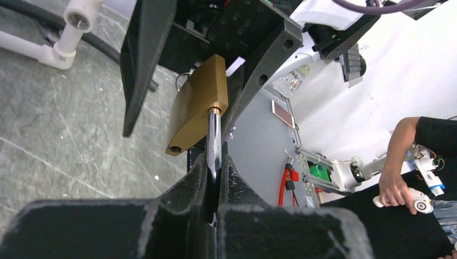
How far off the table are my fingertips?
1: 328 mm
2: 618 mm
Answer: 1: 328 mm
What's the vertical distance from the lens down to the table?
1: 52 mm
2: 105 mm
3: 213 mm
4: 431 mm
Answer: 4: 431 mm
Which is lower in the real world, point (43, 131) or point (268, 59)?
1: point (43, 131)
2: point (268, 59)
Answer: 1: point (43, 131)
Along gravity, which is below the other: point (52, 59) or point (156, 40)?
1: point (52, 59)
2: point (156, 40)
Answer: 1: point (52, 59)
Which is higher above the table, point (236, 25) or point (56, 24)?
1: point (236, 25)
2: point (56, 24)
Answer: 1: point (236, 25)
